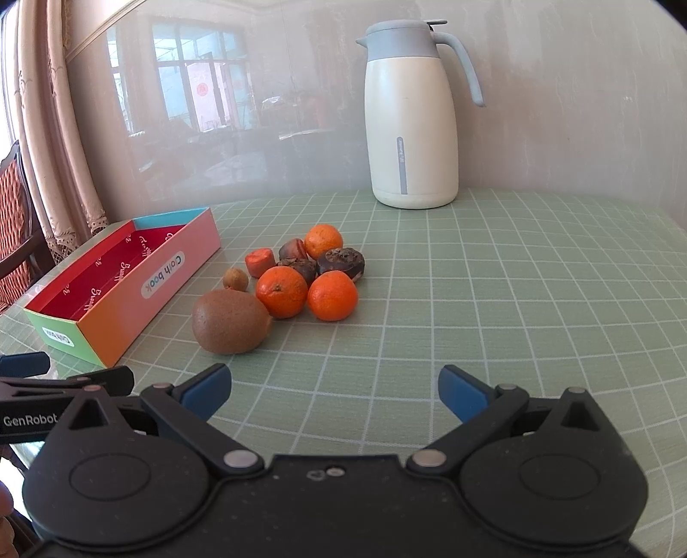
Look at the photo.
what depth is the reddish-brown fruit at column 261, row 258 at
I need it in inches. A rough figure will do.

13

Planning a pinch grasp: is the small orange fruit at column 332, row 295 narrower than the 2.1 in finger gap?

Yes.

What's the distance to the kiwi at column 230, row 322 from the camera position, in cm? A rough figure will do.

22

